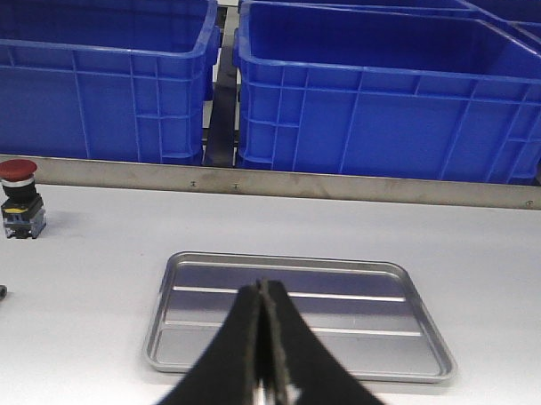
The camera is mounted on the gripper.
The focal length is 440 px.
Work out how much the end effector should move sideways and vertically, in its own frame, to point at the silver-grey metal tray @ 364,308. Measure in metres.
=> Move 0.096 m right and 0.165 m down.
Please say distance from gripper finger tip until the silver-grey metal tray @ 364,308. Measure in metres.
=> 0.308 m in a straight line.
